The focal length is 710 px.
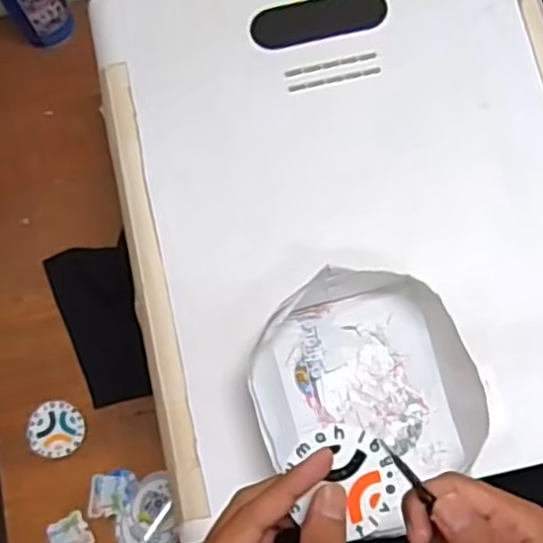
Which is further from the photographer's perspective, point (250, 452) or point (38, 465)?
point (38, 465)

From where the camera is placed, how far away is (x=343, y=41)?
66.1cm

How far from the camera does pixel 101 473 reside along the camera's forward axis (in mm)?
717

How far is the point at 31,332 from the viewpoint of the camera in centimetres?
77.5

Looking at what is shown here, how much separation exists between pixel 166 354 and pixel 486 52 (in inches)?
14.81

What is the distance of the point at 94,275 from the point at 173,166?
0.681 feet

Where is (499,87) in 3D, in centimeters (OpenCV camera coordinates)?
(19.4, -15.6, 61.6)

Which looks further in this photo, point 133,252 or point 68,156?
point 68,156

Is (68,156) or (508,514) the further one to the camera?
(68,156)

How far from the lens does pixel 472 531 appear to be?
32.0 cm

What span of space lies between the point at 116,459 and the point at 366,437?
1.468 ft

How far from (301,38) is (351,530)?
1.537ft

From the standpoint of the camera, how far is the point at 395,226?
0.591 meters

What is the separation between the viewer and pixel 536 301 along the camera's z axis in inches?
21.53

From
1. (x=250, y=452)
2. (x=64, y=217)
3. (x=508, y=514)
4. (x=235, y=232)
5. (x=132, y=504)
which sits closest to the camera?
(x=508, y=514)

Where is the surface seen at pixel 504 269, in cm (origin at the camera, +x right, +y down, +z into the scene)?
(18.5, -0.2, 55.8)

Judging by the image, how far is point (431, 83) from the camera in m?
0.630

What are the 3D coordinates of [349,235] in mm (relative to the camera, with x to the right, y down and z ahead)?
(65, -29, 596)

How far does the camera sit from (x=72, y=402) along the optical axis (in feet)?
2.442

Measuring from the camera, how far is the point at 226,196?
2.046 feet

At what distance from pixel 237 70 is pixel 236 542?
1.493 ft

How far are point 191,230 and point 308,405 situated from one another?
7.13 inches

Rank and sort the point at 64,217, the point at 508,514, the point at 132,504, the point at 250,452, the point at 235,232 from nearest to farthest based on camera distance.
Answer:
the point at 508,514 → the point at 250,452 → the point at 235,232 → the point at 132,504 → the point at 64,217
